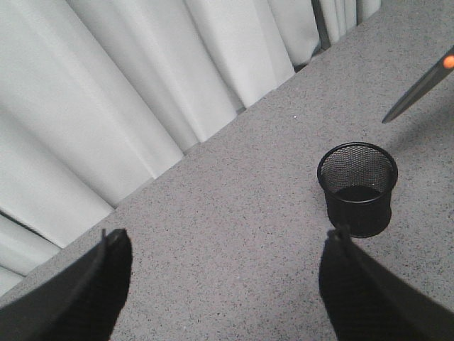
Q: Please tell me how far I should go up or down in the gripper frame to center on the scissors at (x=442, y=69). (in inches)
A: Nudge it 1.4 inches up.
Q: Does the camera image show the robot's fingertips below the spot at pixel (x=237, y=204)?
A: Yes.
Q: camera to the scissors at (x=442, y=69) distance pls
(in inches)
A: About 12.2 inches from the camera.
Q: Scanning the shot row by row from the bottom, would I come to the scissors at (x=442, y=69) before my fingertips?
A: No.
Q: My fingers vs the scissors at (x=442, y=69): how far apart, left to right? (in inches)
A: Something like 7.5 inches to the right.
